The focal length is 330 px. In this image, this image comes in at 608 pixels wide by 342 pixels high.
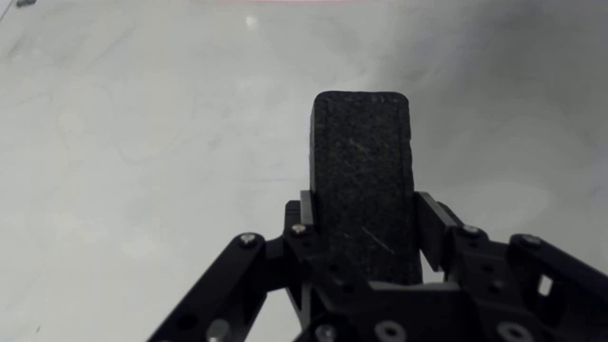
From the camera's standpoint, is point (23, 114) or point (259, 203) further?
point (23, 114)

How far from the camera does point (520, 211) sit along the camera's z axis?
1.053 ft

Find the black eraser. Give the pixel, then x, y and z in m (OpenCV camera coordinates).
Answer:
[362,147], at (0.032, -0.012, 0.166)

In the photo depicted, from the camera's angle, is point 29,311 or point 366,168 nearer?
point 366,168

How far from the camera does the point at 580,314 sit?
0.10 metres

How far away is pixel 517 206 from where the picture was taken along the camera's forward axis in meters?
0.32

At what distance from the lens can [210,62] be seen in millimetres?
408

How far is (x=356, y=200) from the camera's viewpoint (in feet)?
0.52

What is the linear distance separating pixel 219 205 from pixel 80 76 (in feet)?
0.83

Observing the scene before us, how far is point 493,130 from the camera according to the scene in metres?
0.36

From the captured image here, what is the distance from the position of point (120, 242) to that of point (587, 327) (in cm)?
32.0

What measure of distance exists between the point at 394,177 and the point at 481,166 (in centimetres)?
23.3

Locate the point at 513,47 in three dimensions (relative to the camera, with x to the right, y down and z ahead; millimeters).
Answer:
(282, -163, 429)

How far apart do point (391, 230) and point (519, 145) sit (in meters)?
0.29

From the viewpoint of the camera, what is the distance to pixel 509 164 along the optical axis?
1.132 ft

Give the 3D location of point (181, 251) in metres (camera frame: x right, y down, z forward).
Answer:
(-0.106, 0.073, 0.294)

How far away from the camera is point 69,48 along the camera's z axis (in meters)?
0.42

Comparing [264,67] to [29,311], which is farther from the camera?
[264,67]
